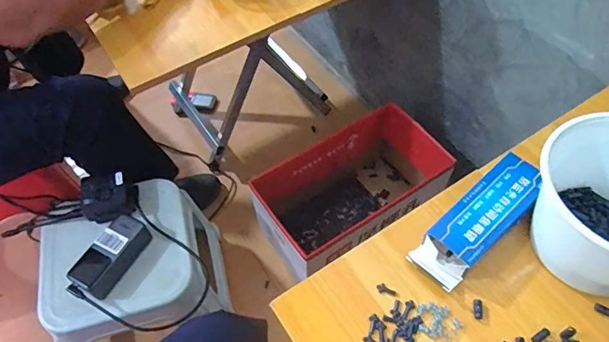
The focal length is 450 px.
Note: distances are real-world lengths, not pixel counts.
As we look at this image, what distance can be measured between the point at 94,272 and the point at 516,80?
797 millimetres

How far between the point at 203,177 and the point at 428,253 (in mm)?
812

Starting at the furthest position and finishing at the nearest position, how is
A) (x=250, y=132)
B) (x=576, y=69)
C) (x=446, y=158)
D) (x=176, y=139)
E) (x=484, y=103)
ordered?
(x=176, y=139) > (x=250, y=132) > (x=446, y=158) > (x=484, y=103) > (x=576, y=69)

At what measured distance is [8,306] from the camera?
1.024 m

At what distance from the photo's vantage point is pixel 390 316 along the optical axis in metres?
0.455

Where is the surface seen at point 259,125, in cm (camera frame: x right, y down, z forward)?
(-12.9, -13.1, 128.5)

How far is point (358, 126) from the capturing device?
0.996m

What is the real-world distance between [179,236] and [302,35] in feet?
2.812

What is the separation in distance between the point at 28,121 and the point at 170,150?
0.486 m

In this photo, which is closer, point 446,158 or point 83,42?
point 446,158

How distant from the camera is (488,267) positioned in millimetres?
479

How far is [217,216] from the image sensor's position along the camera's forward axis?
113.4 centimetres

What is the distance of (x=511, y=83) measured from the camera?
2.692ft

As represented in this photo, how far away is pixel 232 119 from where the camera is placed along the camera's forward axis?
1133mm

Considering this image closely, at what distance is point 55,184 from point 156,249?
0.284 m

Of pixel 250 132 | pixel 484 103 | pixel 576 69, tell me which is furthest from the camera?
pixel 250 132

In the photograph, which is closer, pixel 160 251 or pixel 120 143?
pixel 160 251

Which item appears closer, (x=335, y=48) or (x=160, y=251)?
(x=160, y=251)

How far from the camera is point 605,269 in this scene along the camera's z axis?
0.425m

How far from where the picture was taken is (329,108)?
131.5cm

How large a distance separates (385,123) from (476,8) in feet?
0.992

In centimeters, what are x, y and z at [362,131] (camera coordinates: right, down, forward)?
(13.0, -8.8, 100.7)

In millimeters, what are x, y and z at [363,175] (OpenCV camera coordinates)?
(147, 10, 1129)
